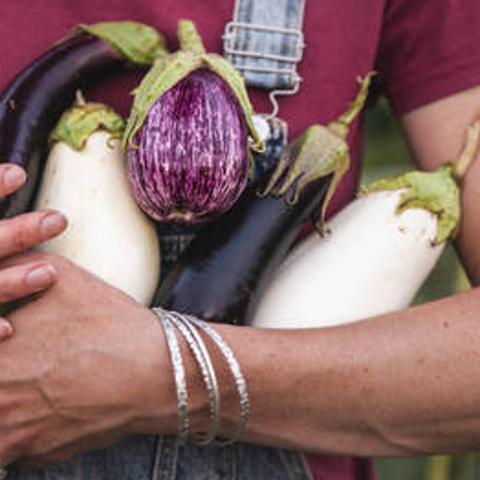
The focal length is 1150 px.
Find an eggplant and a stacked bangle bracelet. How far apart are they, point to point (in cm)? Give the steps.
Eggplant: pixel (261, 226), depth ≈ 60.7 cm
Stacked bangle bracelet: pixel (206, 374), depth ≈ 57.6 cm
Gap in the image plane ≈ 7.9 cm
Depth gap = 60.7 - 57.6 = 3.1 cm
Distance = √(gap in the image plane² + depth gap²) = √(7.9² + 3.1²) = 8.5 cm
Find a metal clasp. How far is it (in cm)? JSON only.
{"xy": [268, 57], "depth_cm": 63.6}
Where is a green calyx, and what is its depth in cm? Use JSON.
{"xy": [317, 158], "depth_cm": 61.9}
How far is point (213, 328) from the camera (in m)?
0.58
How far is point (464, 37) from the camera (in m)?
0.65
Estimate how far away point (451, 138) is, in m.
0.65
